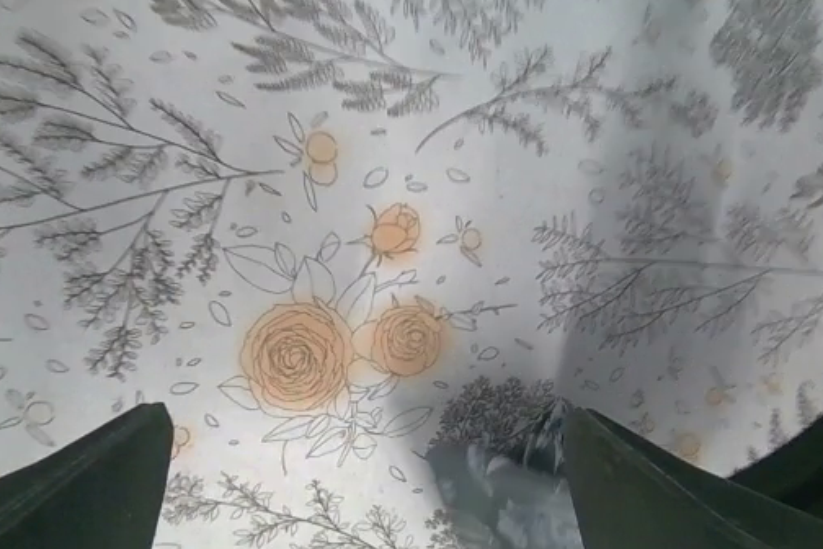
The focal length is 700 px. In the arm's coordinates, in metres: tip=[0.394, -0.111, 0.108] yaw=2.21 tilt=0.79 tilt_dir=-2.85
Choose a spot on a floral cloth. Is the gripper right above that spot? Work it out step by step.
Floral cloth: at (298, 183)
Where the gripper would land: (280, 350)
Error right in the picture ≈ 0.006 m
Error up in the picture ≈ 0.057 m
Picture right, in the arm's axes = (cos(yaw), sin(yaw)) = (cos(2.21), sin(2.21)) = (-0.597, 0.803)
Picture up, in the arm's axes = (-sin(yaw), cos(yaw)) = (-0.803, -0.597)
Move = error right × picture right + error up × picture up = 0.006 × (-0.597, 0.803) + 0.057 × (-0.803, -0.597) = (-0.049, -0.029) m
Target = tip + move = (0.394, -0.111) + (-0.049, -0.029) = (0.345, -0.140) m
Distance to move = √((-0.049)² + (-0.029)²) = 0.057 m
Lined up (within 0.02 m)? 0.057 ≥ 0.02, so no
